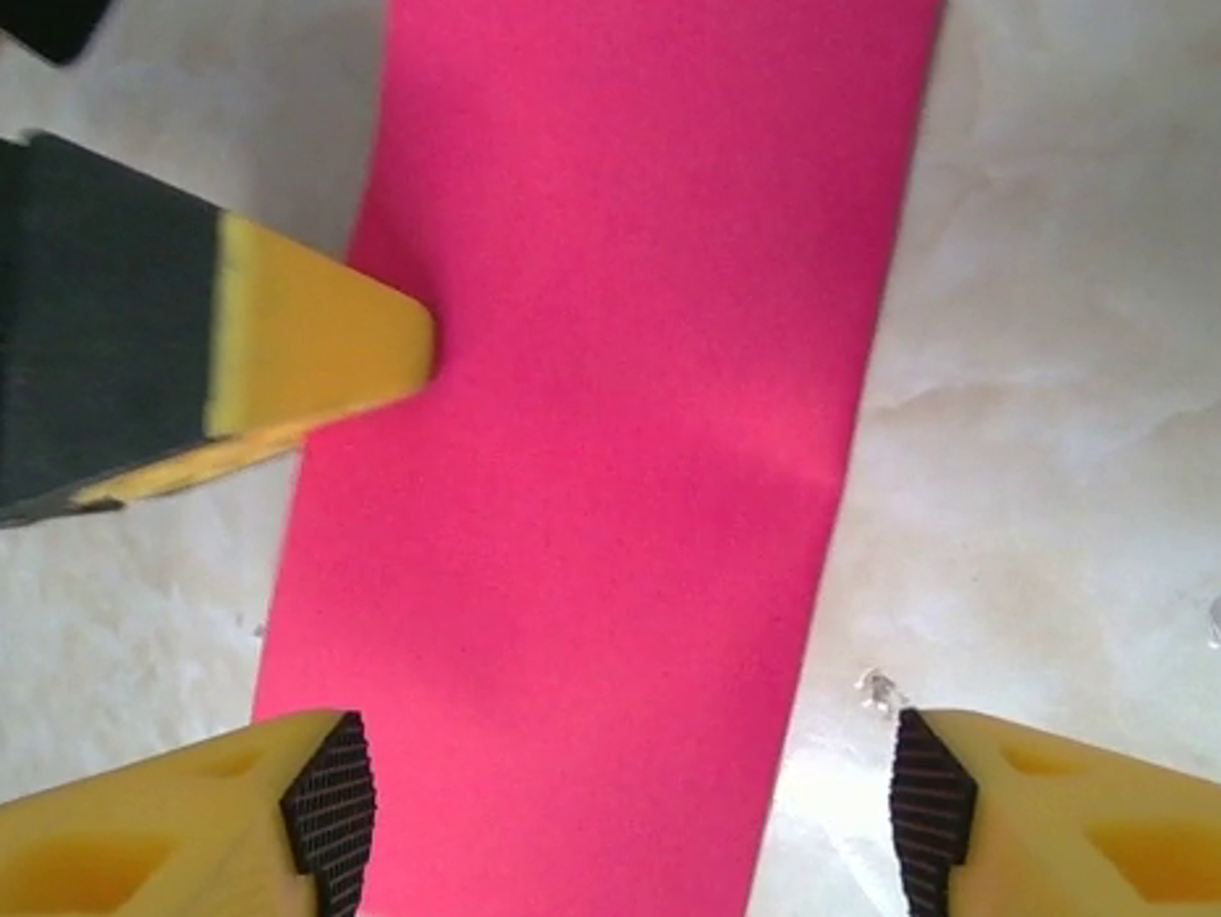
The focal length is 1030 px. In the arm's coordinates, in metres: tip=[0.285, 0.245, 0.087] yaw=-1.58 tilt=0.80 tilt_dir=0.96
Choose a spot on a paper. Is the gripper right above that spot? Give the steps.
Paper: at (658, 37)
Where the gripper would land: (967, 594)
Offset right in the picture ≈ -0.049 m
Offset up in the picture ≈ 0.088 m
Picture right, in the arm's axes = (cos(yaw), sin(yaw)) = (cos(-1.58), sin(-1.58)) = (-0.009, -1.000)
Picture up, in the arm's axes = (-sin(yaw), cos(yaw)) = (1.000, -0.009)
Move = offset right * picture right + offset up * picture up = -0.049 * (-0.009, -1.000) + 0.088 * (1.000, -0.009) = (0.088, 0.048) m
New position = tip + move = (0.285, 0.245) + (0.088, 0.048) = (0.373, 0.293) m
Length of the move = sqrt(0.088^2 + 0.048^2) = 0.100 m
Lined up (within 0.02 m)? 0.100 >= 0.02, so no
